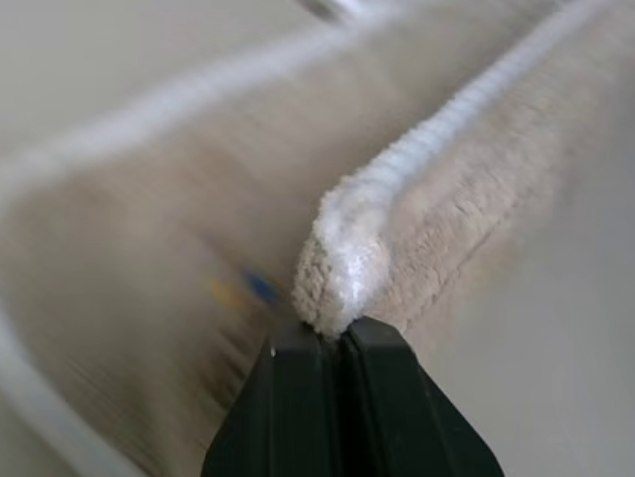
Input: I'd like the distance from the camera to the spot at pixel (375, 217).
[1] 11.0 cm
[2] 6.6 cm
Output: [1]
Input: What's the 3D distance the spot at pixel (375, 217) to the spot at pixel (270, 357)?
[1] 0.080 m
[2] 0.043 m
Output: [2]
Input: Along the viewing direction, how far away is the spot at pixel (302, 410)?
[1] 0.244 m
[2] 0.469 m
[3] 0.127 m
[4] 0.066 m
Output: [4]
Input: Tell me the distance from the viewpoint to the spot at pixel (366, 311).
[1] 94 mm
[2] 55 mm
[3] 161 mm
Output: [1]
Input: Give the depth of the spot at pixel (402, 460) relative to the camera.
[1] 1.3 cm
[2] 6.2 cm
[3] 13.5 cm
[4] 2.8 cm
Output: [2]
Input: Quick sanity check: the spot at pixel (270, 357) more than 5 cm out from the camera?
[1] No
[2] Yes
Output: [2]
